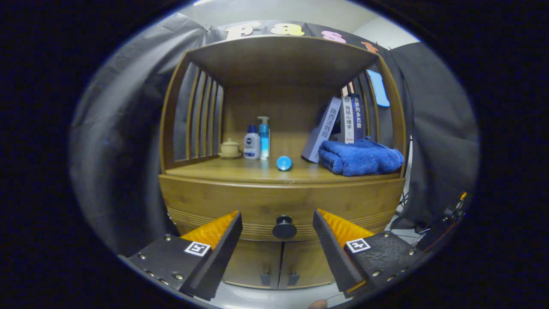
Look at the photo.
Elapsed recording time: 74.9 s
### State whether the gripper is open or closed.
The gripper is open.

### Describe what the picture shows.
A fisheye view shows a gripper in front of a wooden cabinet with bottles, a small pot, books and a folded blue towel on its shelf.

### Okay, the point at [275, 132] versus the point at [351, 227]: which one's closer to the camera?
the point at [351, 227]

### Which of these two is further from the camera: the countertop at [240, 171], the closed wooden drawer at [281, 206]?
the countertop

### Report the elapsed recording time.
74.9 s

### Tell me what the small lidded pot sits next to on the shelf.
A white and blue bottle

